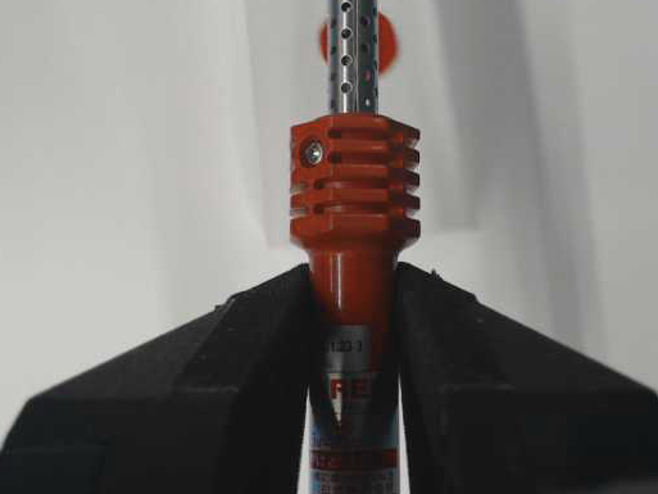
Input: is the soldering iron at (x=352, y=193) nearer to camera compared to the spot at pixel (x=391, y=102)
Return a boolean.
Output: true
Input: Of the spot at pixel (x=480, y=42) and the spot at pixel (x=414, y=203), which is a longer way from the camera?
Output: spot at pixel (x=480, y=42)
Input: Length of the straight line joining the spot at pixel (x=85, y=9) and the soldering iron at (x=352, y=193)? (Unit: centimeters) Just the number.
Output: 12.9
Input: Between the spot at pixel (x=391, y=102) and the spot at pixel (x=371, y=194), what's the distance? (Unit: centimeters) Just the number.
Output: 9.2
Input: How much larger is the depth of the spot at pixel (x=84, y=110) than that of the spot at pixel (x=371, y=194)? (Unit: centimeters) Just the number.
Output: 9.9
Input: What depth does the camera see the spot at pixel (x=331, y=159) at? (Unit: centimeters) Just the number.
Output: 12.6
